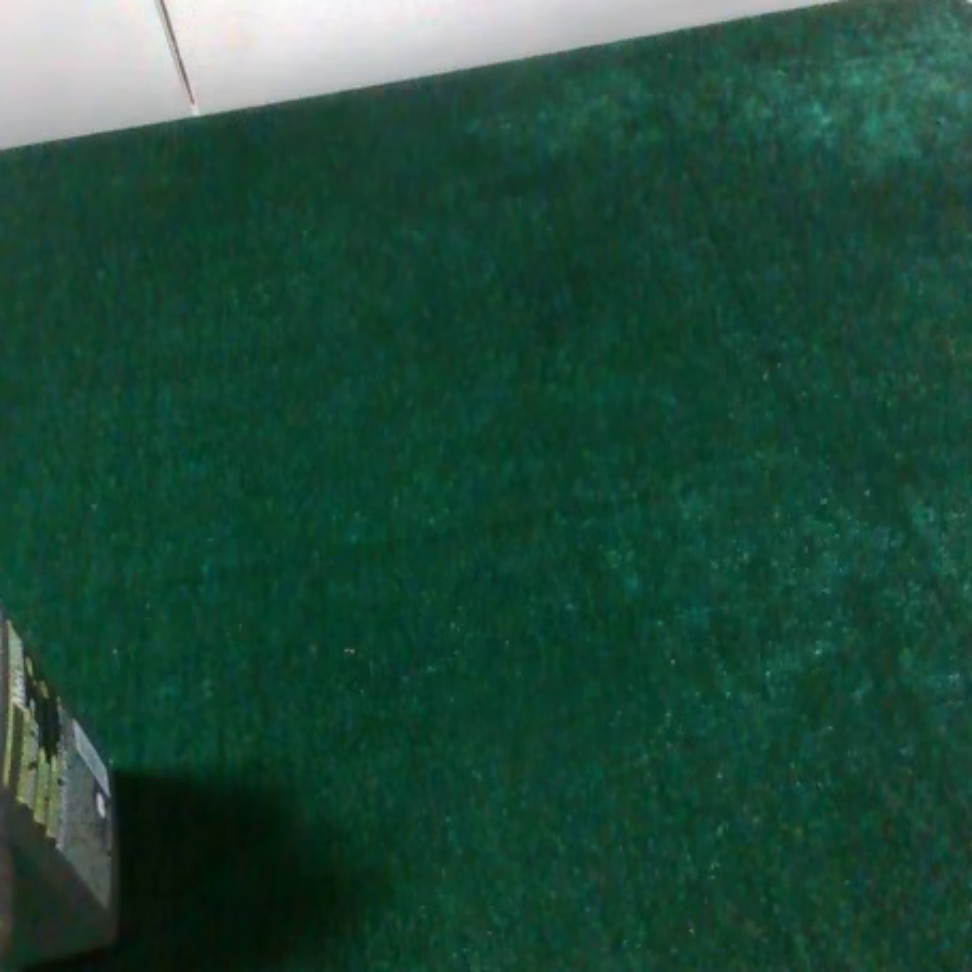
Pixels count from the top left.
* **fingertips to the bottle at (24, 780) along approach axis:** 17.6 centimetres
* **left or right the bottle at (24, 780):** left
